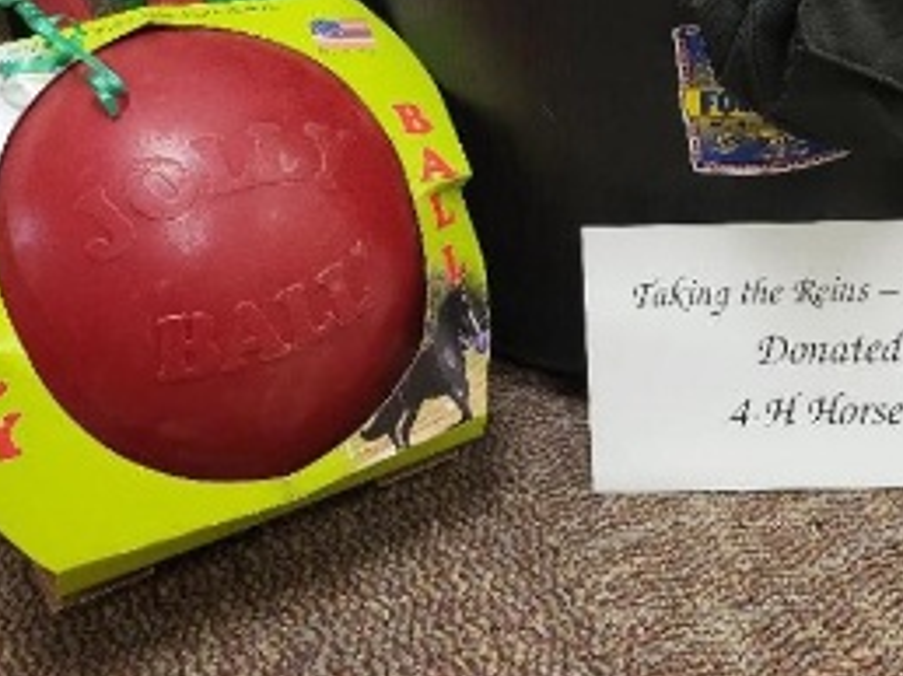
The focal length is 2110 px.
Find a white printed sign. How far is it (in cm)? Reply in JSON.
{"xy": [852, 355], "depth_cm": 122.7}
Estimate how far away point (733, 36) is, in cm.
112.9
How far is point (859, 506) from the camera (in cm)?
121.1
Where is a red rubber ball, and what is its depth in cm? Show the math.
Pixel: (208, 253)
Edge pixels: (99, 50), (323, 453)
Size in the image = √((323 − 99)² + (453 − 50)²) = 461 px
Actual size ≈ 24.4 cm
Distance = focal length × actual size / size in the image = 2110 × 24.4 / 461 = 111.7 cm
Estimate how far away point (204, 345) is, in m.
1.103
